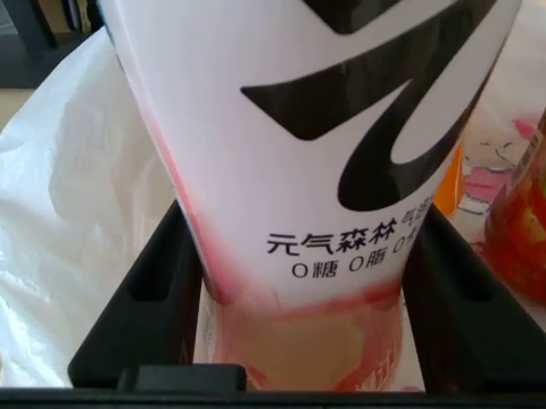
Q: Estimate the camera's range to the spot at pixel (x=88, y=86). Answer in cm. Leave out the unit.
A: 12.2
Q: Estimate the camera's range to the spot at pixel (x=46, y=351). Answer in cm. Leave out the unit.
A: 9.5
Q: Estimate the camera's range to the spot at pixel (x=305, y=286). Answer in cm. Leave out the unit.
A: 7.4
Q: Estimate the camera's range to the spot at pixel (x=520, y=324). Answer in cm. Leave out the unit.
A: 7.4
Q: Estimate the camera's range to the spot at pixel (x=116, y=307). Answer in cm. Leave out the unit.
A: 7.7
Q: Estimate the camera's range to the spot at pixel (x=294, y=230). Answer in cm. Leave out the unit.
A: 6.4
